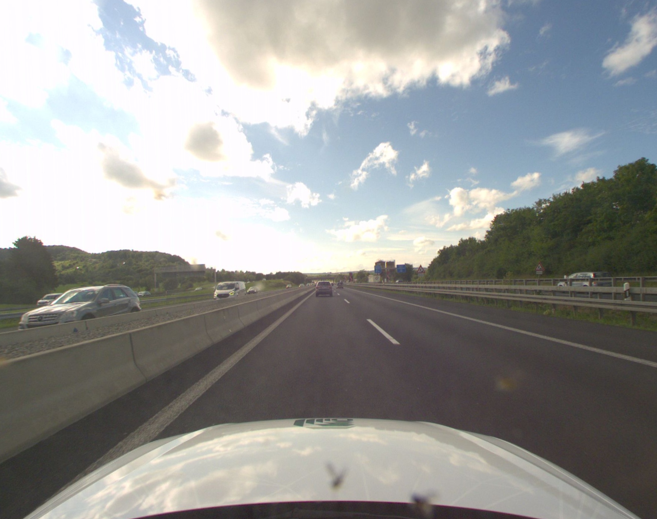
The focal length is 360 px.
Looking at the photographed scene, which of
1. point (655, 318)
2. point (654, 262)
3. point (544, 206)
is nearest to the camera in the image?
point (655, 318)

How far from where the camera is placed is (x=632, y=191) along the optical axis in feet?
141

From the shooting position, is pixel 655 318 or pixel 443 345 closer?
pixel 443 345

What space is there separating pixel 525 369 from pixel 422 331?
16.1 ft

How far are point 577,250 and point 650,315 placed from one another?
128ft

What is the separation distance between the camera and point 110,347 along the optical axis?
5.00m

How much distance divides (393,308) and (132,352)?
636 inches

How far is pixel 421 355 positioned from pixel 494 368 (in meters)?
1.44

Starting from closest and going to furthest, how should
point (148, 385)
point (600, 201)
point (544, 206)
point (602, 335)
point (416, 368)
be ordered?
point (148, 385)
point (416, 368)
point (602, 335)
point (600, 201)
point (544, 206)

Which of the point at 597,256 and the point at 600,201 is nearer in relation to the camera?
the point at 597,256

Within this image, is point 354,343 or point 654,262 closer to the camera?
point 354,343

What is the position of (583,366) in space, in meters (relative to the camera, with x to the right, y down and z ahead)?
(4.34, 1.80, 6.21)

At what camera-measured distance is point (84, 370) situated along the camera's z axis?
437 centimetres

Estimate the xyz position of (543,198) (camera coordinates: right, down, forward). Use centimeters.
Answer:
(3570, -982, 6196)

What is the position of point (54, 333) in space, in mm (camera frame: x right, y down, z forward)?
(-5661, 1515, 7244)

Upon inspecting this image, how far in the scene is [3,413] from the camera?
3.23 metres

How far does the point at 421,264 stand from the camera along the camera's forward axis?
1819 inches

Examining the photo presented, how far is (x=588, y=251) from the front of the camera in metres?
45.7

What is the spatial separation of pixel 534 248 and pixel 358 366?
5403 cm

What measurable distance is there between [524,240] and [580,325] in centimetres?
5349

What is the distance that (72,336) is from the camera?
6848mm

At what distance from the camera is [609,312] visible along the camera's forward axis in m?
15.3

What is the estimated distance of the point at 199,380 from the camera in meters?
5.62
